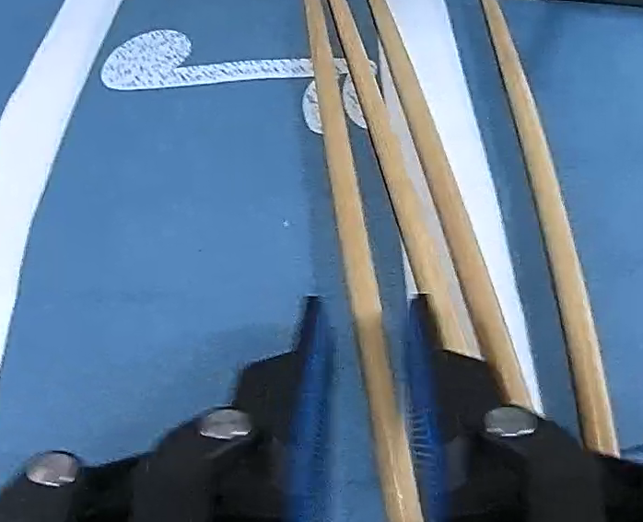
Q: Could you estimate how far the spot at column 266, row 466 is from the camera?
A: 7.1 centimeters
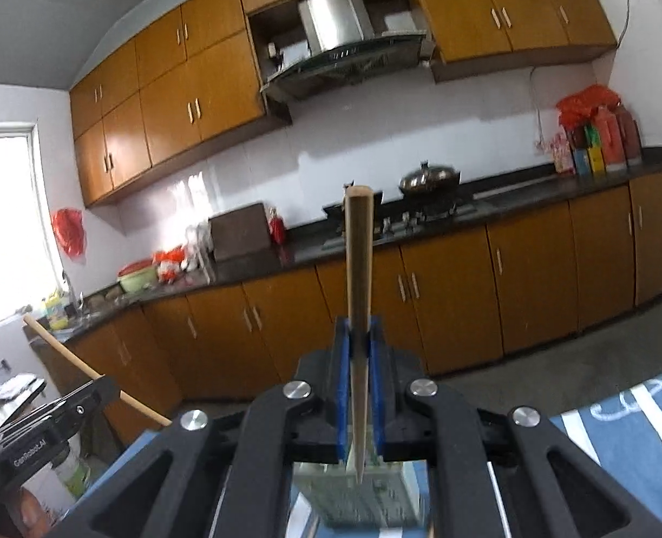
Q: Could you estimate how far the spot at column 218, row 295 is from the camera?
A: 160.5 centimeters
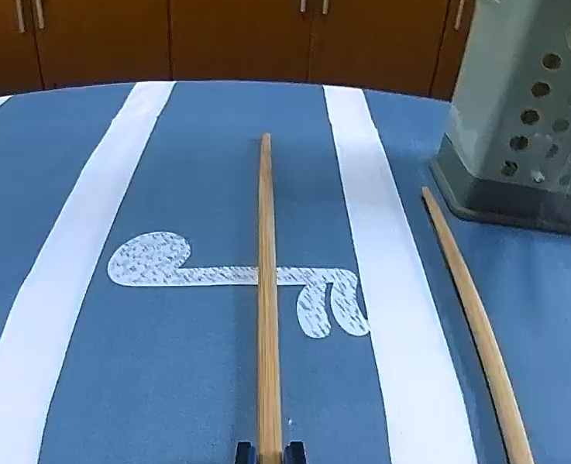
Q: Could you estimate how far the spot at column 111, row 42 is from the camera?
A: 119.4 centimeters
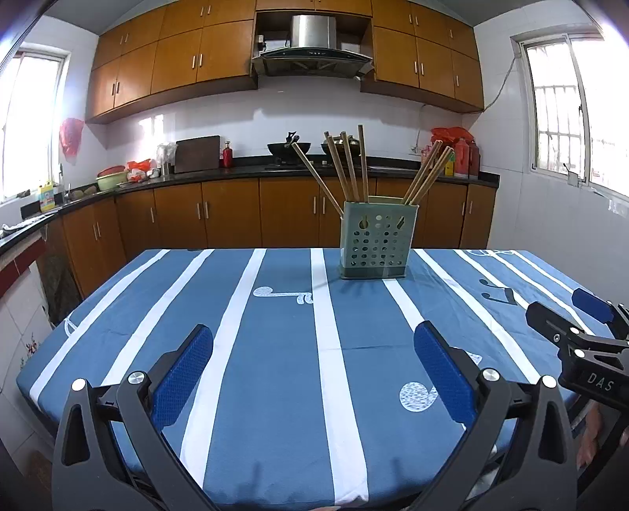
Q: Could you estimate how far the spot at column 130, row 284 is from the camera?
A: 38.4 centimeters
